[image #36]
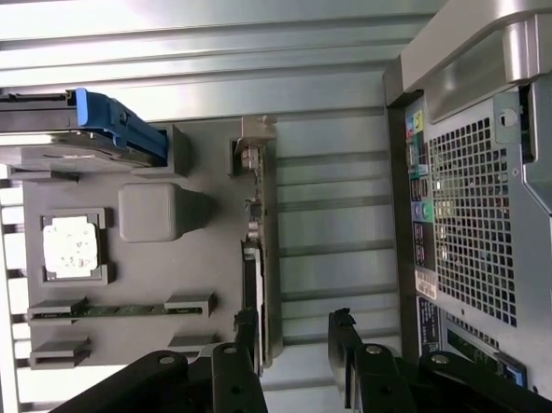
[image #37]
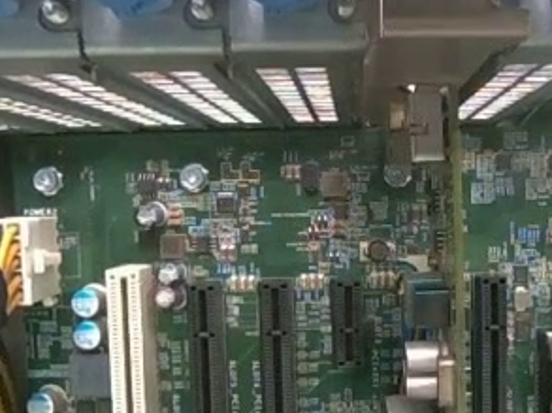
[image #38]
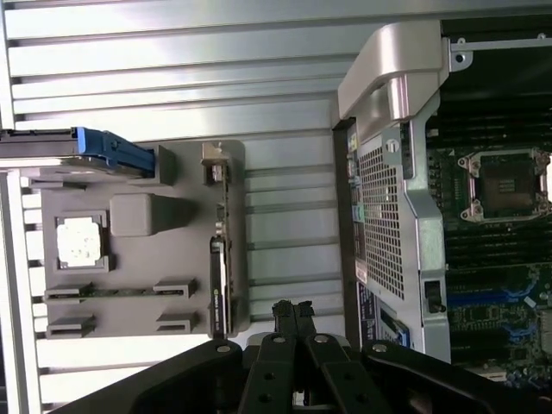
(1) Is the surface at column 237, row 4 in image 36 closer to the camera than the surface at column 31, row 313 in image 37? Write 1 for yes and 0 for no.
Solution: 0
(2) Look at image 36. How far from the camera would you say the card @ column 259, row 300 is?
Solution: About 10 in.
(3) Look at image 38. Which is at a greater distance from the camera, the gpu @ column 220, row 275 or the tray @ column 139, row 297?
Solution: The tray.
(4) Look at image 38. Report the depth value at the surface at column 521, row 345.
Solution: About 14 in.
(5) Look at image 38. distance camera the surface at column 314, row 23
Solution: About 14 in.
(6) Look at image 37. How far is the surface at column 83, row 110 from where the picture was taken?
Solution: About 7 in.
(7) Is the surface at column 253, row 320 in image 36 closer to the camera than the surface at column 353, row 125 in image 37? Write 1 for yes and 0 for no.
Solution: 1
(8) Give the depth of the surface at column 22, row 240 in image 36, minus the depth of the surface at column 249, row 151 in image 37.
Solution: 4 in.
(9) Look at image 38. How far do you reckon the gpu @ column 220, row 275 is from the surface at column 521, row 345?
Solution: About 13 in.
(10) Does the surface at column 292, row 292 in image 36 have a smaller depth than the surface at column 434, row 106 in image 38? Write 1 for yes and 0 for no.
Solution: 0
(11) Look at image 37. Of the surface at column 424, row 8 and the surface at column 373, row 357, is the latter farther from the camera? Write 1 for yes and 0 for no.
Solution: 1
